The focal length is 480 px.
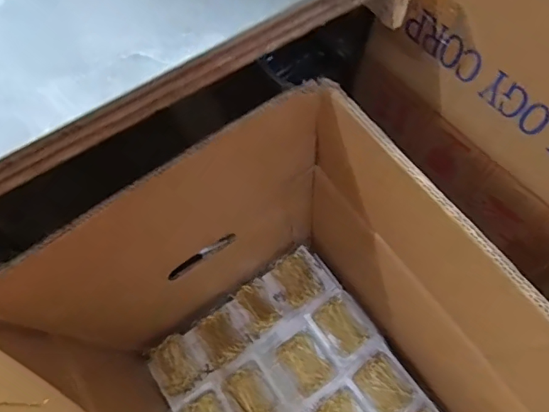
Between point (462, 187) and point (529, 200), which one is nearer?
point (529, 200)

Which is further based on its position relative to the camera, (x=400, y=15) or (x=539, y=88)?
(x=400, y=15)

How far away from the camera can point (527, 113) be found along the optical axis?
364 mm

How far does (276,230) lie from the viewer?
1.984 feet

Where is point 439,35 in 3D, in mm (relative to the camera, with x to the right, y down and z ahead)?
(133, -138, 389)

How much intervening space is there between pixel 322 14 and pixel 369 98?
0.621 feet

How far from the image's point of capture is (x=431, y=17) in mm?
385

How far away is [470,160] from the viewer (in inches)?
17.61

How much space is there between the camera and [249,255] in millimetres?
624

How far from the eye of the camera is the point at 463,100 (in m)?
0.41

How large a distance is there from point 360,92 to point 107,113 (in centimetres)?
30.6

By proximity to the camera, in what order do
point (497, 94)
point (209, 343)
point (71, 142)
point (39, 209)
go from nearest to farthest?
point (71, 142)
point (497, 94)
point (39, 209)
point (209, 343)

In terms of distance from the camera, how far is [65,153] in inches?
11.86

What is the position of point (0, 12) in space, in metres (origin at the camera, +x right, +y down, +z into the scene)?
(-0.185, -0.131, 0.325)

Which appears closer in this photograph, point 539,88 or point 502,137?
point 539,88

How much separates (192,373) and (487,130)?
1.594ft

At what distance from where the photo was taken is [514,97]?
36.5cm

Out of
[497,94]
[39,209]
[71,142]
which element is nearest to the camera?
[71,142]

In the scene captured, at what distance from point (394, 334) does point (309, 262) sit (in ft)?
0.51

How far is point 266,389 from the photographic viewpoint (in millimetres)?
638

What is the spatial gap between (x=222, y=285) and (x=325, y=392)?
7.76 inches

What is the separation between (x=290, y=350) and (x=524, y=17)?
48.0 centimetres

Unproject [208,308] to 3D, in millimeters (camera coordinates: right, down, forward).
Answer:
(-93, 145, 684)
